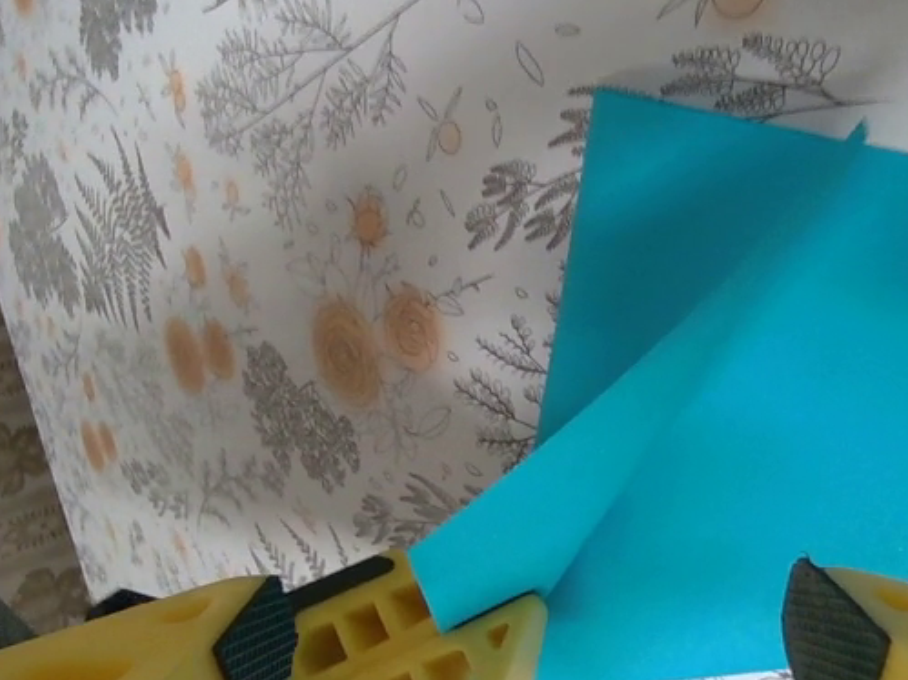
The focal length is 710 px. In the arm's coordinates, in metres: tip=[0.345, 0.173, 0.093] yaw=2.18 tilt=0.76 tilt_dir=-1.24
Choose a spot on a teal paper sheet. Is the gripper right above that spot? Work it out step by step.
Teal paper sheet: at (796, 308)
Going straight down, the gripper lands at: (787, 432)
Error right in the image ≈ 0.000 m
Error up in the image ≈ 0.027 m
Image right, in the arm's axes = (cos(yaw), sin(yaw)) = (cos(2.18), sin(2.18)) = (-0.572, 0.820)
Image up, in the arm's axes = (-sin(yaw), cos(yaw)) = (-0.820, -0.572)
Move = error right × image right + error up × image up = 0.000 × (-0.572, 0.820) + 0.027 × (-0.820, -0.572) = (-0.022, -0.015) m
Goal = tip + move = (0.345, 0.173) + (-0.022, -0.015) = (0.323, 0.158) m
Distance to move = √((-0.022)² + (-0.015)²) = 0.027 m
Lined up (within 0.02 m)? 0.027 ≥ 0.02, so no
